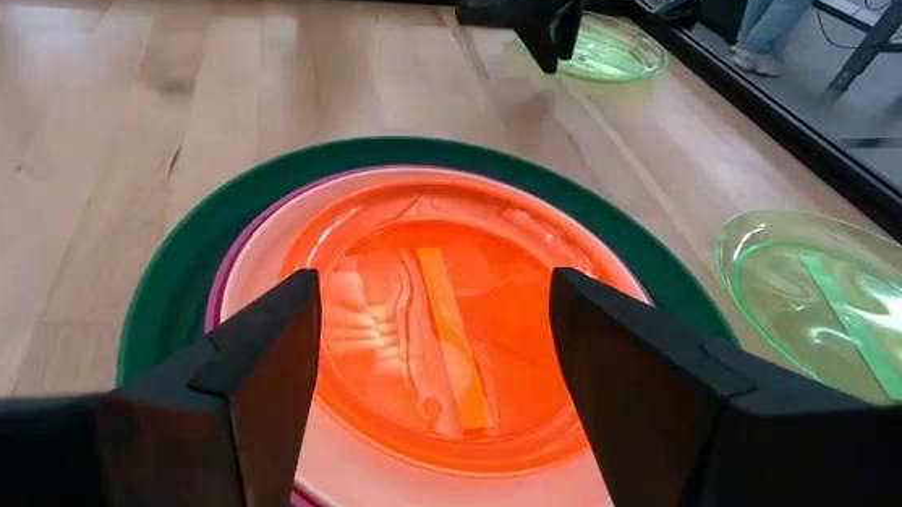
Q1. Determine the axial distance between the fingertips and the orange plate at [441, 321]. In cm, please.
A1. The approach depth from the fingertips to the orange plate at [441, 321] is about 11.1 cm.

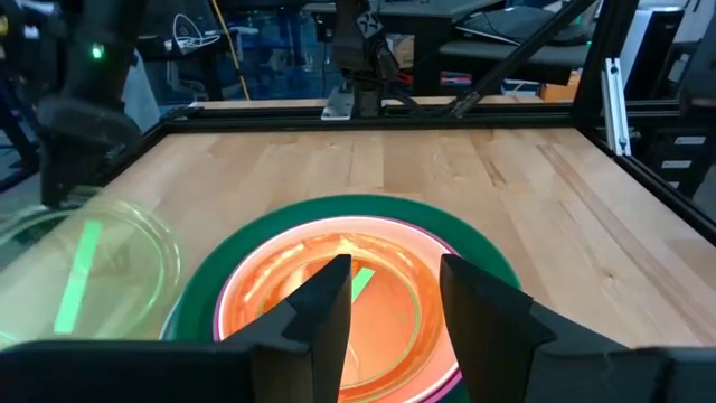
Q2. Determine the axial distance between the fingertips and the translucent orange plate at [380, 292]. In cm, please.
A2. The approach depth from the fingertips to the translucent orange plate at [380, 292] is about 14.3 cm.

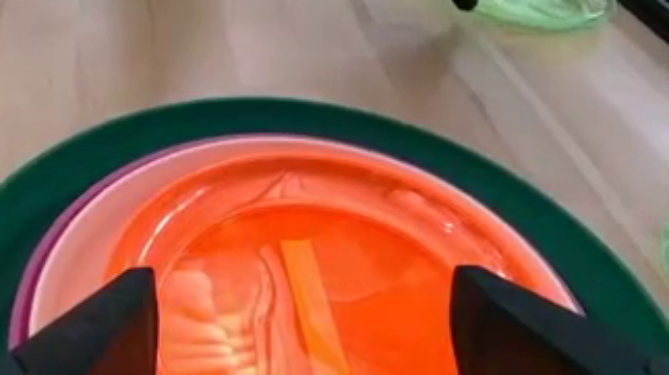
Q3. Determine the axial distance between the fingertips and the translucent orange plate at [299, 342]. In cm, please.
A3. The approach depth from the fingertips to the translucent orange plate at [299, 342] is about 10.8 cm.

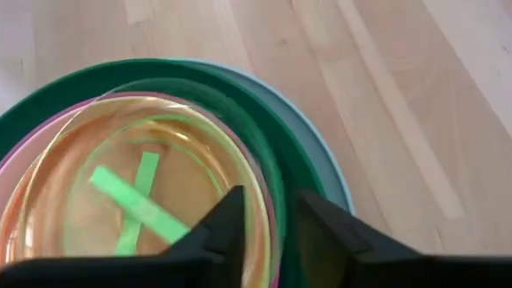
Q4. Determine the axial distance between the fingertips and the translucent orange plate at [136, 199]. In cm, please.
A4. The approach depth from the fingertips to the translucent orange plate at [136, 199] is about 5.7 cm.

